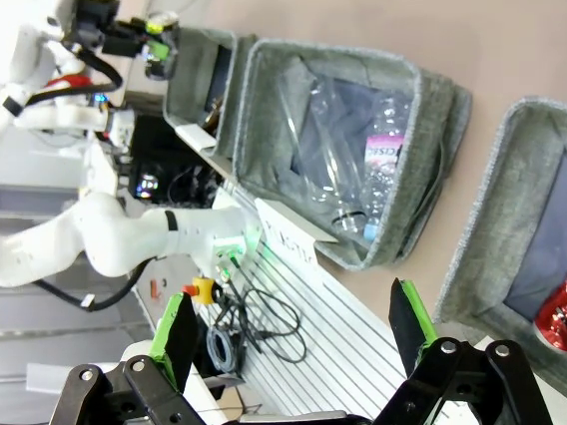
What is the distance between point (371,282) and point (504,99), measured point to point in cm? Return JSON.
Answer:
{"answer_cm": 27.7}
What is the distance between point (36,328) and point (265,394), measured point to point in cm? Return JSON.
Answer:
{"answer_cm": 343.3}
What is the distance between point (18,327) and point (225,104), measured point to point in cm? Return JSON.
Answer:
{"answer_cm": 379.7}
